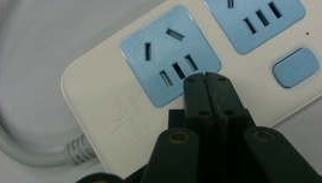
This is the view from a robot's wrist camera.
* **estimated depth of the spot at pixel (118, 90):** 12cm
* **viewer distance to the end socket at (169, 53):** 11cm
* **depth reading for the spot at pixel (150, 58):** 11cm
